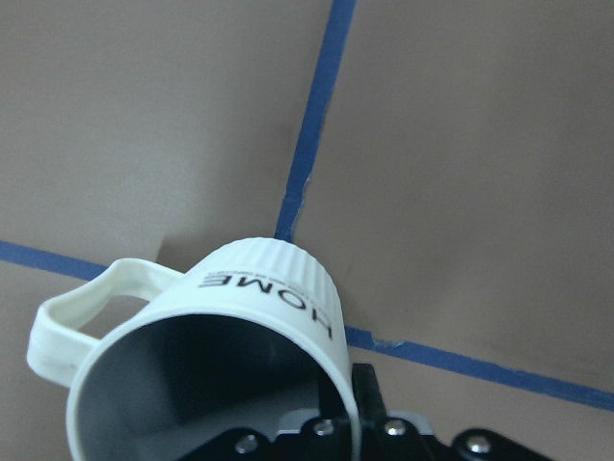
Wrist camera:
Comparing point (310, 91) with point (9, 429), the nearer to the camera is point (310, 91).
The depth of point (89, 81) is 212 mm.
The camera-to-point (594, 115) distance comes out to 204 mm.
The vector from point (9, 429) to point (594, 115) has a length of 343 mm.
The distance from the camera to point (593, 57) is 199 mm.
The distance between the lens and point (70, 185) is 221 mm.
